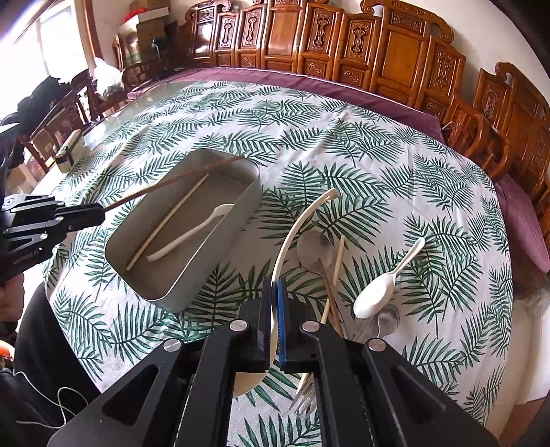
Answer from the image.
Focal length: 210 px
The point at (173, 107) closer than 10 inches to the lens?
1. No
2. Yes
1. No
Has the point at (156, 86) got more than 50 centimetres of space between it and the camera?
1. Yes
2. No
1. Yes
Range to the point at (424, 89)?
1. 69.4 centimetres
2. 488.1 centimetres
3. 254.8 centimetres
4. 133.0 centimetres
1. 69.4 centimetres
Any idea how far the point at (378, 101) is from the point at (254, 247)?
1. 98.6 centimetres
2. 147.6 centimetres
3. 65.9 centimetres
1. 98.6 centimetres
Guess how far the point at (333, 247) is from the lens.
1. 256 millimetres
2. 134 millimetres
1. 256 millimetres
